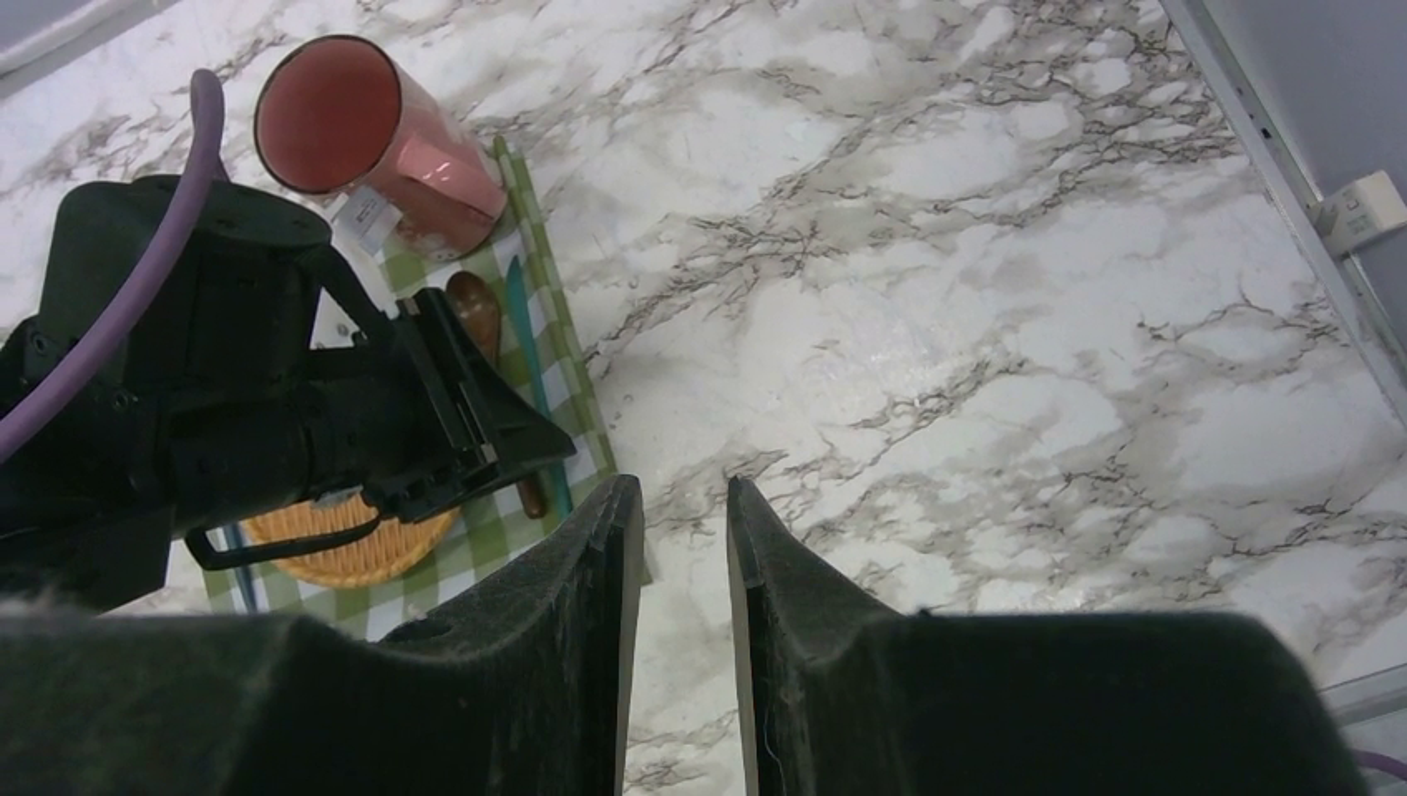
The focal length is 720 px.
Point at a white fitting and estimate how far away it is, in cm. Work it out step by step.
Pixel: (1369, 208)
Opposite edges: (1344, 185), (1374, 241)
Size in the image = sqrt((1374 - 1344)^2 + (241 - 185)^2) = 64 px
Real size ≈ 3.3 cm
Depth = focal length * real size / size in the image = 720 * 3.3 / 64 = 37.1 cm
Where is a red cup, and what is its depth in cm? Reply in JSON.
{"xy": [374, 143], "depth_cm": 35.9}
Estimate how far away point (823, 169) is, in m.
0.43
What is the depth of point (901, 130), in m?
0.43
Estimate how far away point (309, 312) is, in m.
0.25
